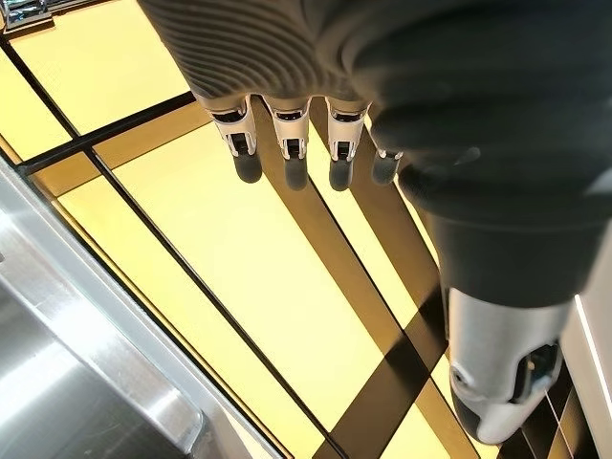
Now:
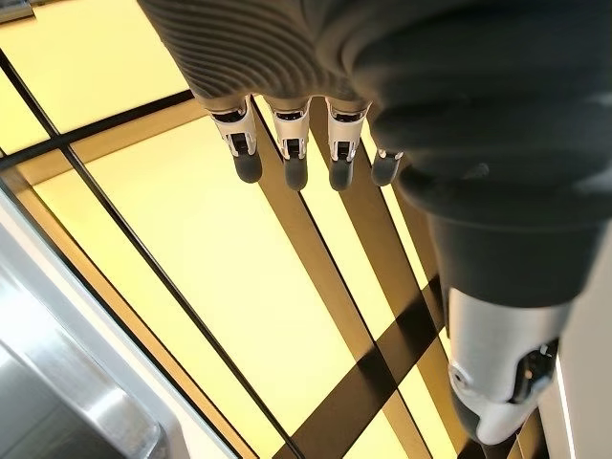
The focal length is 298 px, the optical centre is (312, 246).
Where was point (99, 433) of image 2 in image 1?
[146, 420]
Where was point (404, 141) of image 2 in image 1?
on the gripper
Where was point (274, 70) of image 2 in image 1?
on the gripper
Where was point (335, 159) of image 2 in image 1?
on the gripper
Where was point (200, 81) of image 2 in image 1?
on the gripper
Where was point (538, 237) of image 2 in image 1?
on the gripper
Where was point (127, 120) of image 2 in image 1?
[146, 121]
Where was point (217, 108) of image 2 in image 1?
on the gripper
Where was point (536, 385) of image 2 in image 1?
on the gripper
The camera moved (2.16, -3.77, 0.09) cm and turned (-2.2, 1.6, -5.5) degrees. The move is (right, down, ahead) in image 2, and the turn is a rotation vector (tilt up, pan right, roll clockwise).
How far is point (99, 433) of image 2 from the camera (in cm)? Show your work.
In image 1: (146, 420)
Lens distortion: small
Corrected for the turn = (146, 420) rotated by (2.2, -1.6, 5.5) degrees = (123, 391)
Shift in y = 391 - 433 = -42 px
Pixels from centre = 391 - 246 = 145 px
Depth = (focal length * move down - pixels from centre * move ahead) / shift = (298 * (-3.77) - 145 * 0.09) / (-42) = (-1123.46 - 13.05) / (-42) = -1136.51 / (-42) = 27.1 cm
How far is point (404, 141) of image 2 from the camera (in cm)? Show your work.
In image 1: it moves with the camera, so can't triangulate
Depth: about 6.2 cm
